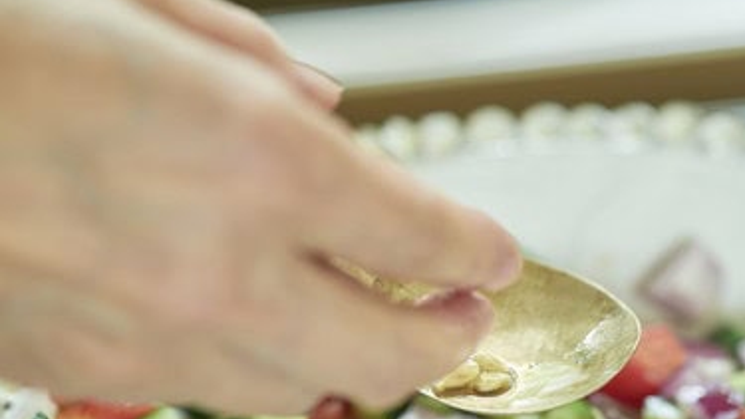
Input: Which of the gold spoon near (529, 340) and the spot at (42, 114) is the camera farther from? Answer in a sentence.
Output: The gold spoon near (529, 340) is further.
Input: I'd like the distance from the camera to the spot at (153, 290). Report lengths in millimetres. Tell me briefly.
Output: 584 mm from the camera.
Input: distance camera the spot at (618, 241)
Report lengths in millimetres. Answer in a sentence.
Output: The spot at (618, 241) sits about 865 mm away.
